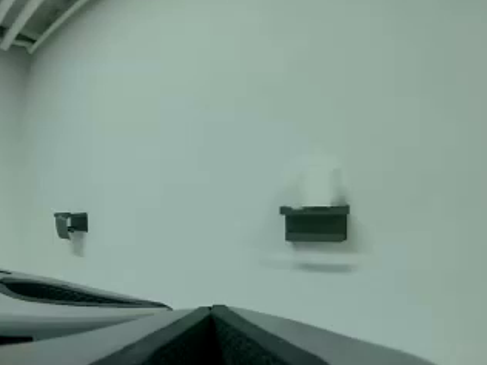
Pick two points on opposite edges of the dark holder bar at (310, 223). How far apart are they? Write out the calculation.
Real size ≈ 16.5 cm
Opposite edges: (285, 223), (345, 223)
Apparent size = 345 - 285 = 60 px
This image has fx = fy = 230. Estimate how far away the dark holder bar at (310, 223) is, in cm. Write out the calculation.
Distance = focal length * real size / apparent size = 230 * 16.5 / 60 = 63.2 cm
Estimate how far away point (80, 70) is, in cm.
121.0
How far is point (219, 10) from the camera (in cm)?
76.8
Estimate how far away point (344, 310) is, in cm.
56.1
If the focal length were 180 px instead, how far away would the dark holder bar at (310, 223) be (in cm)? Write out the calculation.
Distance = focal length * real size / apparent size = 180 * 16.5 / 60 = 49.5 cm
